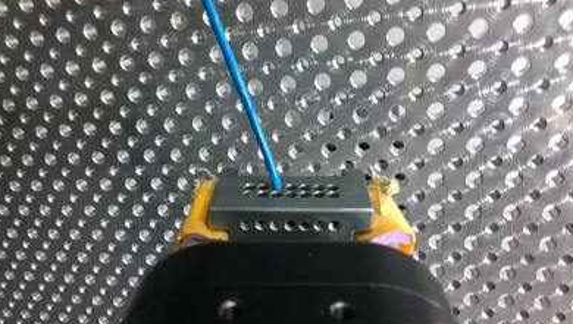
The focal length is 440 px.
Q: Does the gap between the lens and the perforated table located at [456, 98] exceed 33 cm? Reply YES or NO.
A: NO
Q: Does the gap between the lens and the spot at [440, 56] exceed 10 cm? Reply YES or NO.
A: YES
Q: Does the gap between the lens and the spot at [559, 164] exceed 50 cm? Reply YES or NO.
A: NO
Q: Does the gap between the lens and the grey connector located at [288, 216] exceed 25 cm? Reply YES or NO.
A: NO
